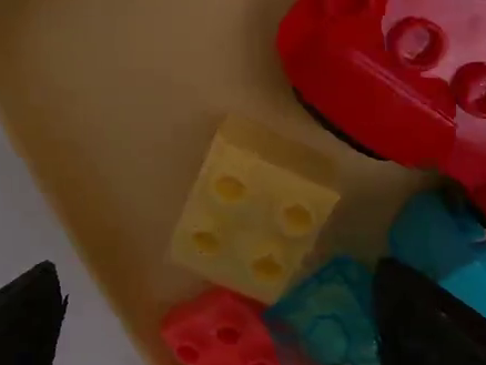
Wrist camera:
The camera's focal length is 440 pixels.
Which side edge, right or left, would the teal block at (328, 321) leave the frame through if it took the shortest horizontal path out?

right

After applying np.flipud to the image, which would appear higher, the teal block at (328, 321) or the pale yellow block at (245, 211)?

the teal block

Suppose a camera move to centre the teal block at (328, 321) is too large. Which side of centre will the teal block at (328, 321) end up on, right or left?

left

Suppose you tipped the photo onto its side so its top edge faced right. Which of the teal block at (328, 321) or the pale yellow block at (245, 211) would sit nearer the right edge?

the pale yellow block

